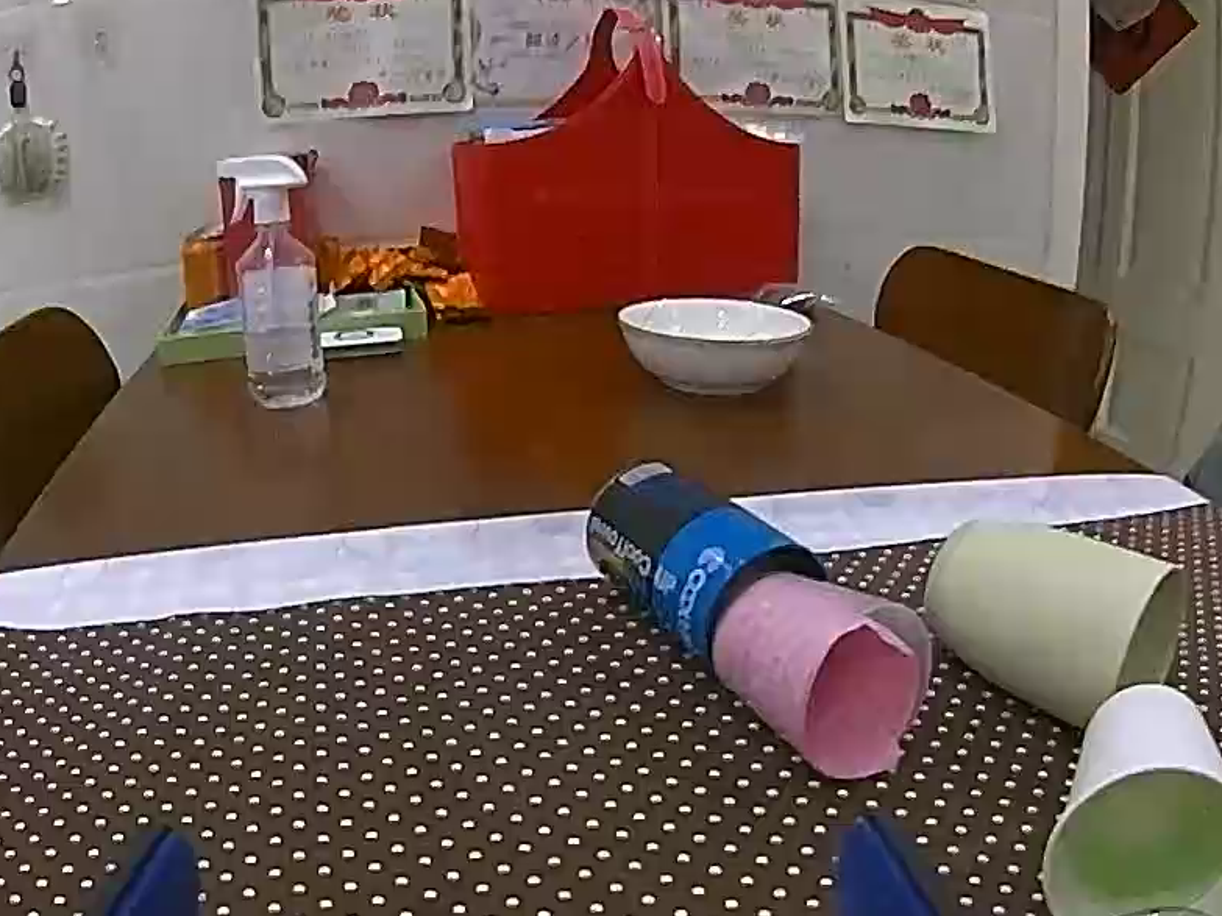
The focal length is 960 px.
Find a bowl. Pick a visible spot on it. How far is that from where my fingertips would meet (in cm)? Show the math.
Where the fingertips would meet: at (509, 830), depth ≈ 13.1 cm
Bowl: at (710, 342), depth ≈ 74.0 cm
Ahead = object depth − fingertip depth = 74.0 − 13.1 = 60.9 cm
Right of the fingertips ≈ 15.9 cm
Down from the fingertips ≈ -22.4 cm
Distance = √(ahead² + right² + down²) = √(60.9² + 15.9² + (-22.4)²) = 66.8 cm
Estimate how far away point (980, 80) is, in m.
1.23
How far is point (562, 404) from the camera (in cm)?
76.5
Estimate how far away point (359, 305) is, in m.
1.04
